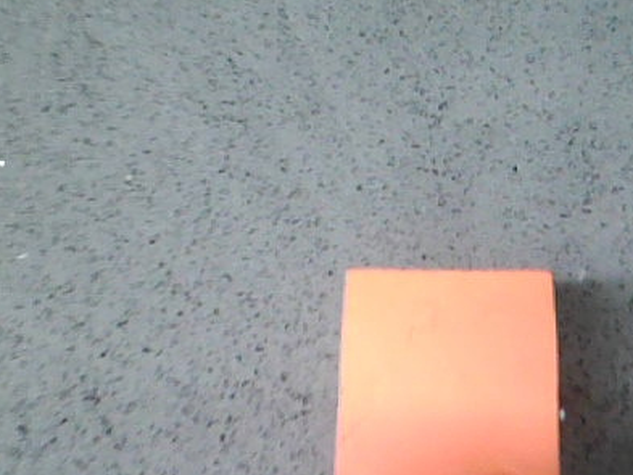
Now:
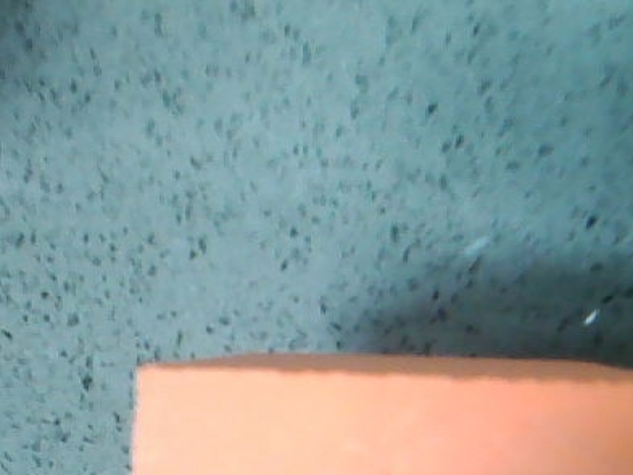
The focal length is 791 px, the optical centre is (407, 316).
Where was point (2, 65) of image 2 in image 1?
out of view
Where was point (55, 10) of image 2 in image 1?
out of view
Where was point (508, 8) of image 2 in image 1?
out of view
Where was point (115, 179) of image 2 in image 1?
out of view
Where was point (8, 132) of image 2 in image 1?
out of view
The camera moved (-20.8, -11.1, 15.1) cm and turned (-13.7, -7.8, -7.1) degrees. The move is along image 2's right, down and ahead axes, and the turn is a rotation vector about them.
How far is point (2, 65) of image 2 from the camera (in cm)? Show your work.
Same point in image 1: out of view, so can't triangulate
Depth by eye ≈ 19.3 cm
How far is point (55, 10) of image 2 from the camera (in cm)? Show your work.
Same point in image 1: out of view, so can't triangulate
Depth by eye ≈ 19.3 cm
